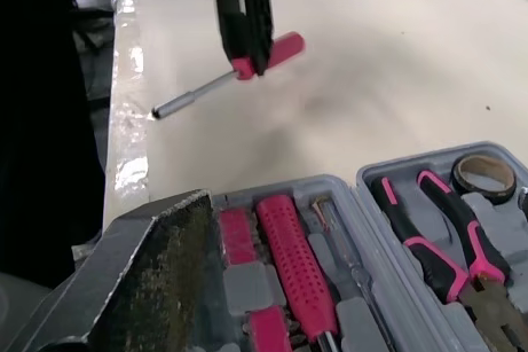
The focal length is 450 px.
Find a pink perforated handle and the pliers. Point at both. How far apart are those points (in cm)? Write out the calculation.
Pink perforated handle: pixel (298, 271), depth: about 24.1 cm
Pliers: pixel (477, 286), depth: about 24.3 cm
Gap in the image plane: about 9.7 cm
Depth gap = 24.3 - 24.1 = 0.2 cm
Straight-line distance = sqrt(gap in the image plane^2 + depth gap^2) = sqrt(9.7^2 + 0.2^2) = 9.7 cm
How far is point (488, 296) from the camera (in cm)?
23.3
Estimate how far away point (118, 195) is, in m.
0.306
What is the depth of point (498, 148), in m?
0.330
